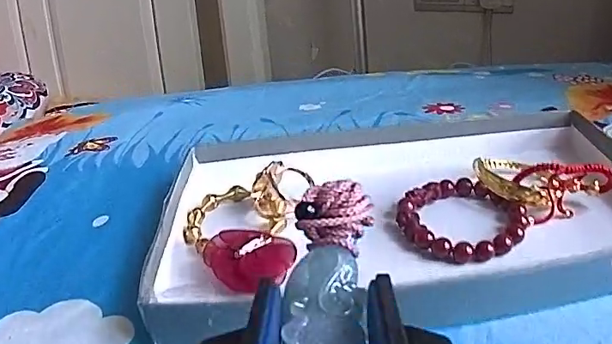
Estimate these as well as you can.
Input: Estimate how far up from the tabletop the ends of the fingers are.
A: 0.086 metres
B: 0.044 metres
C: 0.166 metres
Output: A
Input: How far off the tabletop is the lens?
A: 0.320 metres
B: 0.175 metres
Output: B
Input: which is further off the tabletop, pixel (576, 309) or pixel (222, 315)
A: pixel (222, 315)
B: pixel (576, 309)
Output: A
